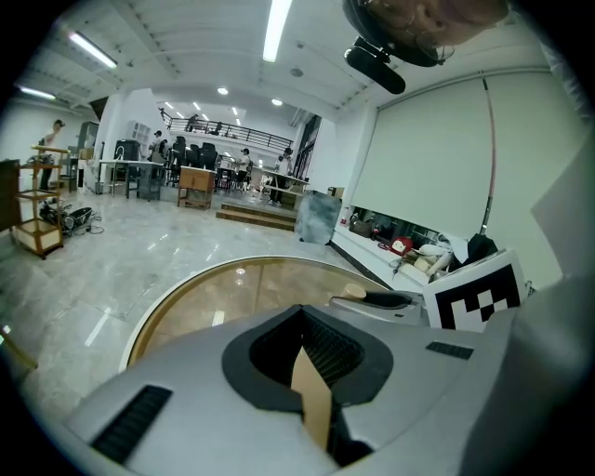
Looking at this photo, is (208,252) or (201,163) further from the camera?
(201,163)

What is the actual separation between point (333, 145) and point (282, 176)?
127.3 centimetres

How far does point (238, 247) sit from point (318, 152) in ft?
10.57

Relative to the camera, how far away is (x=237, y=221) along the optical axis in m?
2.17

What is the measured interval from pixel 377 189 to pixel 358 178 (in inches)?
17.59

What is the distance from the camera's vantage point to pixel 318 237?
2.15 meters

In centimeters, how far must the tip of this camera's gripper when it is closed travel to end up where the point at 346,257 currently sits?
183.4

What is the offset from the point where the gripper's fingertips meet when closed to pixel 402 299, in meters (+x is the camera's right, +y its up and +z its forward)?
(0.117, -0.022, 0.030)

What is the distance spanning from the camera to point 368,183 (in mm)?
1823

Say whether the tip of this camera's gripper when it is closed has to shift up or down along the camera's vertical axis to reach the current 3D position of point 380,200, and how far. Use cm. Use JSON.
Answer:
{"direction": "up", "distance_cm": 52.7}

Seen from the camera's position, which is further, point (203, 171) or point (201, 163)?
point (201, 163)

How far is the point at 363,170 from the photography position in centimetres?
192.8

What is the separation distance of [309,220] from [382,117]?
2045mm

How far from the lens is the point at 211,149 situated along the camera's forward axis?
8.133ft

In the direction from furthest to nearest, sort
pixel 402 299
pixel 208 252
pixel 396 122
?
pixel 396 122 → pixel 208 252 → pixel 402 299

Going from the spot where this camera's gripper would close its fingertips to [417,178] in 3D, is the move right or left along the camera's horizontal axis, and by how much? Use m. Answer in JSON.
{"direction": "right", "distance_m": 1.257}

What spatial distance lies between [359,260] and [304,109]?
3.15 metres

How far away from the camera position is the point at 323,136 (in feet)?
10.38

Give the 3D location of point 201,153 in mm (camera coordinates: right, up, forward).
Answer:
(-2133, 1833, 2440)

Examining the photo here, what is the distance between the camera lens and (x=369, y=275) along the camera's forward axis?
140.3 cm

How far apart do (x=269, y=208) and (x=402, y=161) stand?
7.846 feet

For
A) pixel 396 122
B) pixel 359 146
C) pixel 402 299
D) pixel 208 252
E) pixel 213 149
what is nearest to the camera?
pixel 402 299

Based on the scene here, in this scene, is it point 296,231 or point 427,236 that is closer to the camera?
point 427,236

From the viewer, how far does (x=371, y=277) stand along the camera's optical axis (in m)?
1.37

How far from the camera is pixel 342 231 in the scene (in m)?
1.99

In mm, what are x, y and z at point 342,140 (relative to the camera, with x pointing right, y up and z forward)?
(830, 1841, 2300)

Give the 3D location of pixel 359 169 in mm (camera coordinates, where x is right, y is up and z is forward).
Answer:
(935, 1053, 1956)
